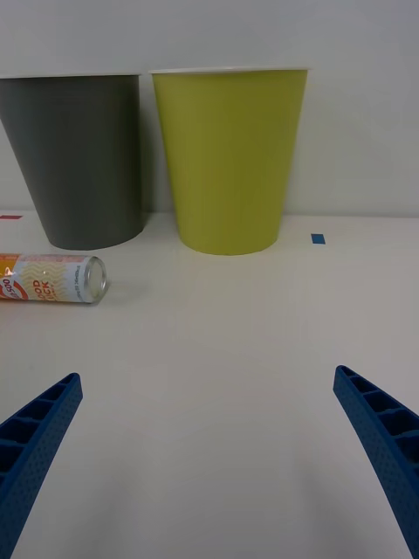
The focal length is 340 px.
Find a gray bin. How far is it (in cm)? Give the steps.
Position in the image: (78, 155)
Opposite edges: (68, 76), (73, 249)
Size in the image = √((73 − 68)² + (249 − 76)²) = 173 px
True size ≈ 23.3 cm
Distance from the camera = focal length × true size ÷ size in the image = 340 × 23.3 ÷ 173 = 45.8 cm
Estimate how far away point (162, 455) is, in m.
0.234
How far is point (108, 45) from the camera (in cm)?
51.5
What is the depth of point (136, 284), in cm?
43.1
